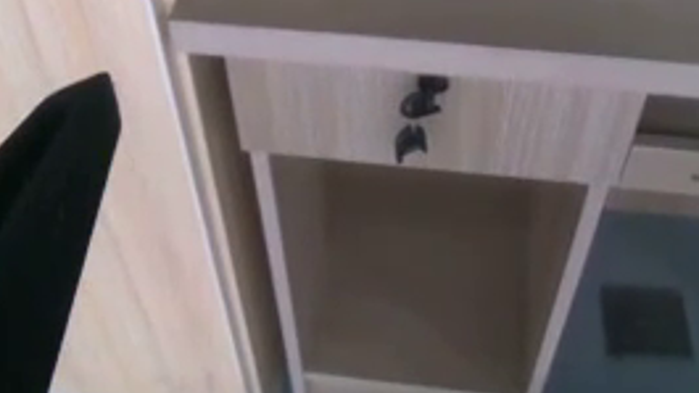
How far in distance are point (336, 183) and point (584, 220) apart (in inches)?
16.91

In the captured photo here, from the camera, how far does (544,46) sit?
497 millimetres

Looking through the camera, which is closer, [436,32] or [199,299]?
[436,32]

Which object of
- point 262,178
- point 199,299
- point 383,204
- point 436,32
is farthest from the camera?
point 383,204

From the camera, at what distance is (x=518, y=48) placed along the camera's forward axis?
0.495 m

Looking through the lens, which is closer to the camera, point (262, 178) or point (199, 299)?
point (262, 178)

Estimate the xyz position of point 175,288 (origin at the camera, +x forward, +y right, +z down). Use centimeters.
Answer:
(73.7, -14.4, 7.6)

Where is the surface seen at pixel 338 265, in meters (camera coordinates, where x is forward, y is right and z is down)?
(0.982, -0.010, 0.075)

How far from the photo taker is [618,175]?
594 millimetres

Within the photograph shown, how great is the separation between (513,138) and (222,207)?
0.235 m

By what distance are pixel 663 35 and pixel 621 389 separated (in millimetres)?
611

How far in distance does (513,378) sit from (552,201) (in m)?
0.230

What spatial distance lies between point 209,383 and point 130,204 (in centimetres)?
28.6

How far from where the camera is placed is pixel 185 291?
0.736 metres

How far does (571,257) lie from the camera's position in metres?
0.692

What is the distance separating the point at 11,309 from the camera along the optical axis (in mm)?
99

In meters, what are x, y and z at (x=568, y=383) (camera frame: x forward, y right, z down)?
(1.017, 0.254, 0.214)

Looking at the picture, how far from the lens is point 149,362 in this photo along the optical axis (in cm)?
84.6

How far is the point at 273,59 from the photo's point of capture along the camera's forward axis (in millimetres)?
516

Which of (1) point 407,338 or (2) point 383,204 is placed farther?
(2) point 383,204

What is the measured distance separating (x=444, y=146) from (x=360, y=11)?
0.385 feet

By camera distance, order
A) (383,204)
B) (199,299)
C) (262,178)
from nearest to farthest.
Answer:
(262,178) → (199,299) → (383,204)

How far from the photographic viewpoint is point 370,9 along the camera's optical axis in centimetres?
51.5
